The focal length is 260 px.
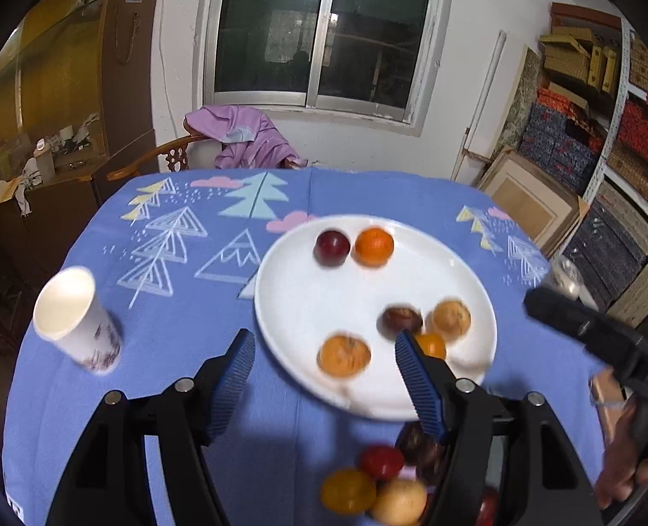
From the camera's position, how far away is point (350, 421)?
0.611 feet

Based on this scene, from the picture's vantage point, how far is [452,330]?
22.8 cm

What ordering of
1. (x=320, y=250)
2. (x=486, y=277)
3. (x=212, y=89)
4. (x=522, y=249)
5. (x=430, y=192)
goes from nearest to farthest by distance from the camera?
1. (x=320, y=250)
2. (x=486, y=277)
3. (x=522, y=249)
4. (x=430, y=192)
5. (x=212, y=89)

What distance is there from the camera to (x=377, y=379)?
0.210 metres

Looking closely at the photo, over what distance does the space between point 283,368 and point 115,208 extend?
40.6 centimetres

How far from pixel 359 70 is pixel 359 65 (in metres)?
0.025

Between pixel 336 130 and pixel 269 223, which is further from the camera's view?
pixel 336 130

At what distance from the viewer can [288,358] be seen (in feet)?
0.611

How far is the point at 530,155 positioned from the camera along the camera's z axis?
1079mm

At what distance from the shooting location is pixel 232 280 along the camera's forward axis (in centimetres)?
28.0

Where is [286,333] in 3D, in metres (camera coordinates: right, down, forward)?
(-0.033, 0.062, 0.224)

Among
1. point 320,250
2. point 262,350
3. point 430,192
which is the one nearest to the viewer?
point 262,350

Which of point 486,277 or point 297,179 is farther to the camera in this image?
point 297,179

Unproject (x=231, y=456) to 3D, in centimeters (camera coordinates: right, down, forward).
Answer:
(-7.1, 14.7, 15.0)

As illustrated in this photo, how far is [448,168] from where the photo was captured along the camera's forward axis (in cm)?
137.0

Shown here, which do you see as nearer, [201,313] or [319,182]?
[201,313]

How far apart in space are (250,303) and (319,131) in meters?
1.165

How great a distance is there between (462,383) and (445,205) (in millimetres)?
493

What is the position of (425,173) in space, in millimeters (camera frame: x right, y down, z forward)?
(592, -526, 1388)

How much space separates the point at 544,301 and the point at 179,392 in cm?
16.5

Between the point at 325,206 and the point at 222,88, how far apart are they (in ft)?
3.939

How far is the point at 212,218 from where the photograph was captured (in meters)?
0.356

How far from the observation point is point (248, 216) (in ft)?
1.205
